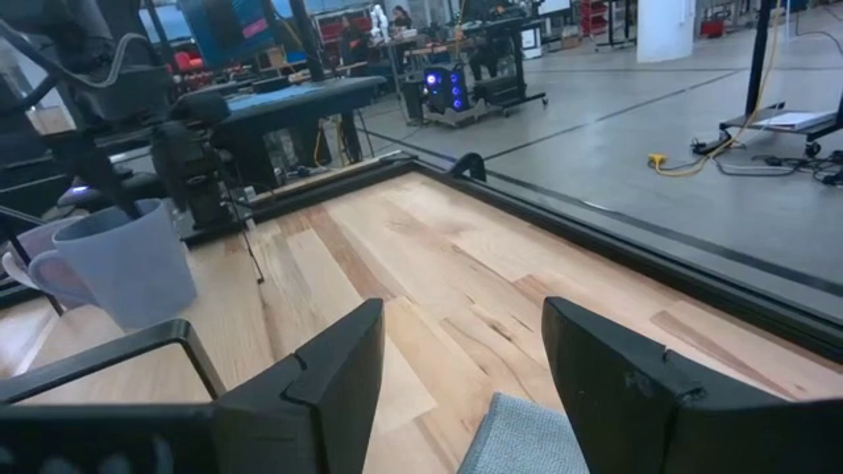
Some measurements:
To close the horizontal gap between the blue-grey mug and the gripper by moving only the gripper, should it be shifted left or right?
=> Left
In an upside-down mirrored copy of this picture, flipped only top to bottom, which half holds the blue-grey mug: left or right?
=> Left
